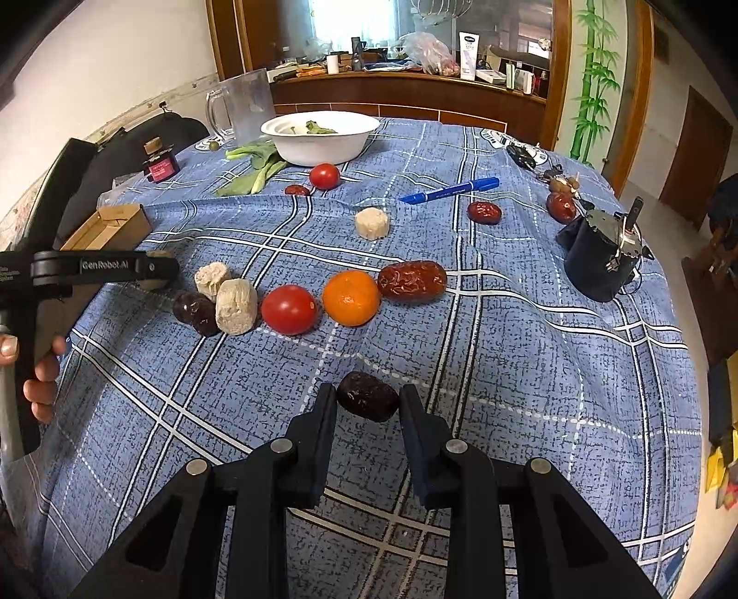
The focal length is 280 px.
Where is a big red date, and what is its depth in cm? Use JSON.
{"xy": [412, 281], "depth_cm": 15.7}
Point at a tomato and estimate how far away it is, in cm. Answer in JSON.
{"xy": [288, 309], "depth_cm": 15.3}
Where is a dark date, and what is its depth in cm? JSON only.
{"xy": [369, 400], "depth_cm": 11.4}
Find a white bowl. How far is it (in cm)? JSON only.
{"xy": [320, 138], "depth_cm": 26.3}
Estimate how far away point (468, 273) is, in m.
0.182
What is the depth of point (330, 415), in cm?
9.5
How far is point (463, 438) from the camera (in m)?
0.125
